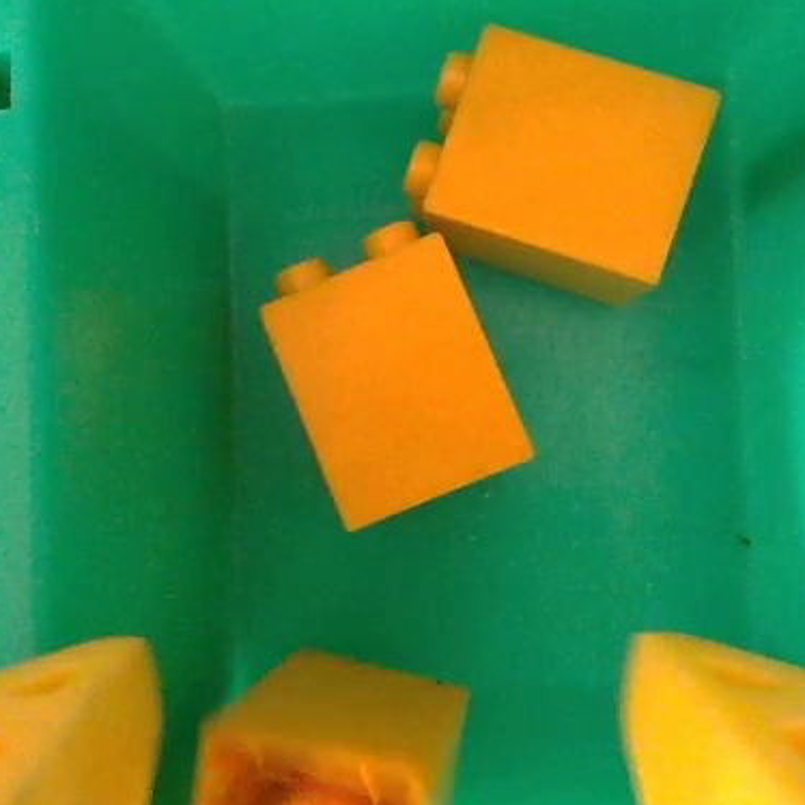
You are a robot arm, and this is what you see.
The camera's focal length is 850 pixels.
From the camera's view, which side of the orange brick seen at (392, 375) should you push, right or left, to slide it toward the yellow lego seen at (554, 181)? left
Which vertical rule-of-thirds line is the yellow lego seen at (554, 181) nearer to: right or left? right
